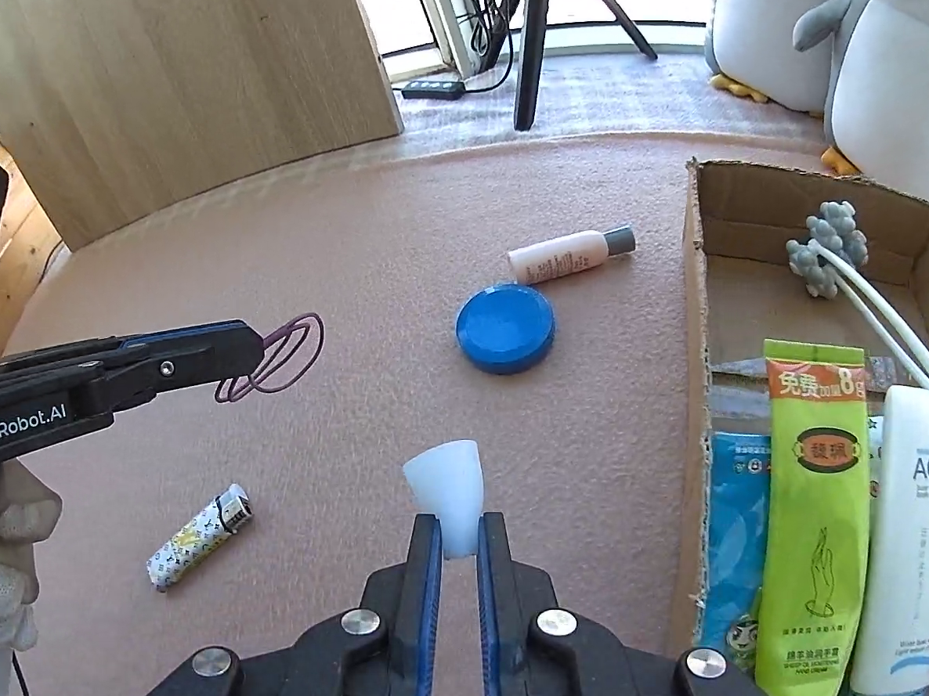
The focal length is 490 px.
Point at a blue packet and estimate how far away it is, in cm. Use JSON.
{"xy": [739, 455], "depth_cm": 14.9}
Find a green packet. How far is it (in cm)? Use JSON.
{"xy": [818, 497], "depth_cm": 12.8}
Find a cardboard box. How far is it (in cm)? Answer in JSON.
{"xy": [744, 296], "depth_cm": 21.7}
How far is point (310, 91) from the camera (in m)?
0.353
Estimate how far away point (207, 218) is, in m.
0.413
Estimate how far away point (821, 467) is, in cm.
13.0
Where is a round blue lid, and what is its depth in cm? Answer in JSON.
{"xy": [504, 328], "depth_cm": 23.7}
